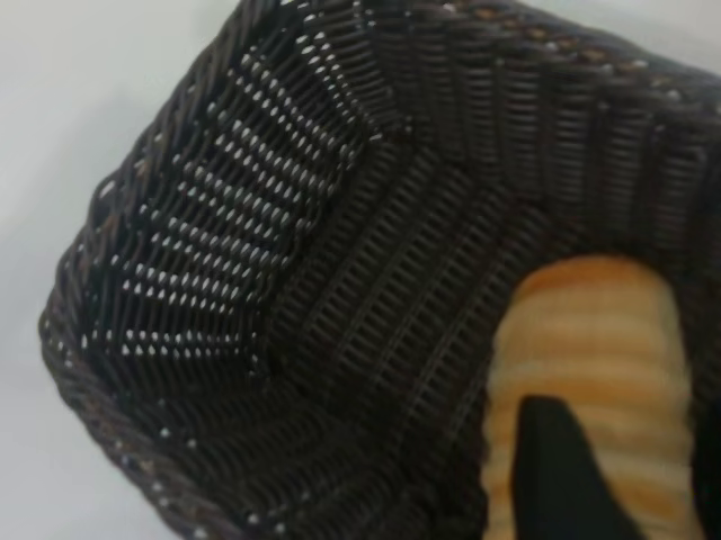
<question>Tell me the distance between the camera and the point at 178,38. (Unit: meters) Roughly is fine.</question>
<answer>0.42m</answer>
<question>what's the real distance the point at 94,117 to the point at 21,226
(Unit: meters) Roughly is fine.</question>
<answer>0.08m</answer>
<question>Check which of the point at 268,334 and the point at 94,117 is farther from the camera.</question>
<answer>the point at 94,117</answer>
<question>Camera distance of the point at 16,307, in meters? Roughly is fine.</question>
<answer>0.41m</answer>
